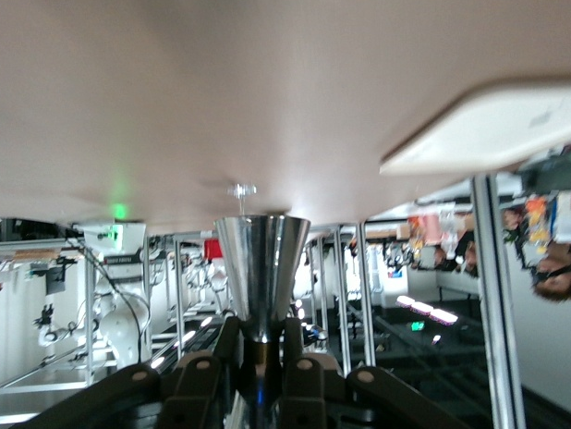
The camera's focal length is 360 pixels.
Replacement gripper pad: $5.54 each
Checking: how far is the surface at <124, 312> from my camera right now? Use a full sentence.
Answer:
The estimated depth of the surface at <124, 312> from the camera is 119.4 centimeters.
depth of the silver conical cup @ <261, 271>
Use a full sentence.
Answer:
The silver conical cup @ <261, 271> has a depth from the camera of 13.9 centimeters.
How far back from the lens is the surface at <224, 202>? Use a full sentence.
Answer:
The surface at <224, 202> has a depth from the camera of 94.2 centimeters.
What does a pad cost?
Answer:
A replacement gripper pad costs $5.54.
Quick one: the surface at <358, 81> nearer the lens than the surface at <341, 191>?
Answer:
Yep.
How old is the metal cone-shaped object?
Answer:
Can't tell from the photo.
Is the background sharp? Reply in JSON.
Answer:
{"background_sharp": false}
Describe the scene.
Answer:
The view appears upside down, with a pale tabletop filling the upper part and a dark gripper at the bottom around a shiny metal, cone-shaped object. Behind it are metal posts, white robot arms on the left and some people on the right. A pale flat item with rounded corners lies on the table at the right.
